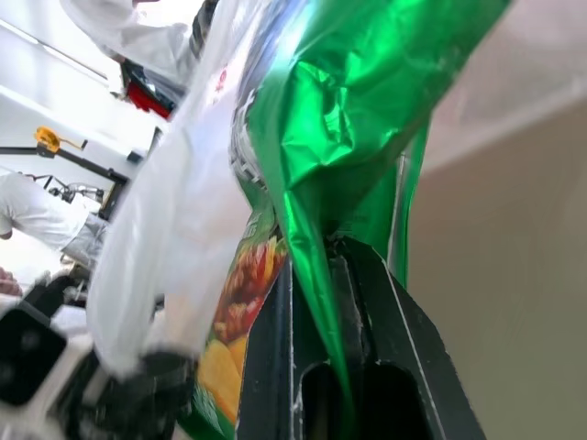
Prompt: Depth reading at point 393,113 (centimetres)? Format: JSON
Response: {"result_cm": 6.6}

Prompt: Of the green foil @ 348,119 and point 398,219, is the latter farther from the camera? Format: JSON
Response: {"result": true}

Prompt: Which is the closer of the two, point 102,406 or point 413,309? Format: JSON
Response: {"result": "point 413,309"}

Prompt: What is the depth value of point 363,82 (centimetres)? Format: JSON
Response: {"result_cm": 6.6}

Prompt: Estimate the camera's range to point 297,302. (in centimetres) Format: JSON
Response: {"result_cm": 6.4}

